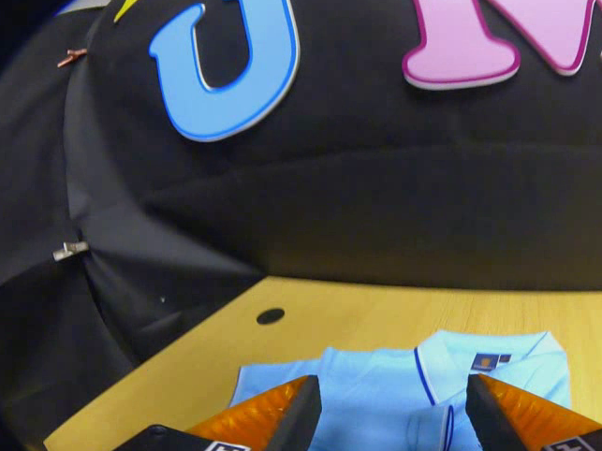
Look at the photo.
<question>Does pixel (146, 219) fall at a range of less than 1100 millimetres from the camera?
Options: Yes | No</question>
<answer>Yes</answer>
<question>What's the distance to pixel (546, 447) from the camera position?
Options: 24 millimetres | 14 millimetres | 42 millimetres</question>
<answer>42 millimetres</answer>
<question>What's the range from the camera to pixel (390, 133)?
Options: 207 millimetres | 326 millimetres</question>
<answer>326 millimetres</answer>
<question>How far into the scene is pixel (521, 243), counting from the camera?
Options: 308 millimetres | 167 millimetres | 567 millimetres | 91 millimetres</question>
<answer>308 millimetres</answer>
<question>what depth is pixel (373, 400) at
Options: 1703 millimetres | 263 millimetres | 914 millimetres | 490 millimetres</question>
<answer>263 millimetres</answer>
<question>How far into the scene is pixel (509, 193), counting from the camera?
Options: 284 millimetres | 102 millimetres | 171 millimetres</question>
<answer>284 millimetres</answer>
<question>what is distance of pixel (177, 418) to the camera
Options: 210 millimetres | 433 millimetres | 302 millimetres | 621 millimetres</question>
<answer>302 millimetres</answer>
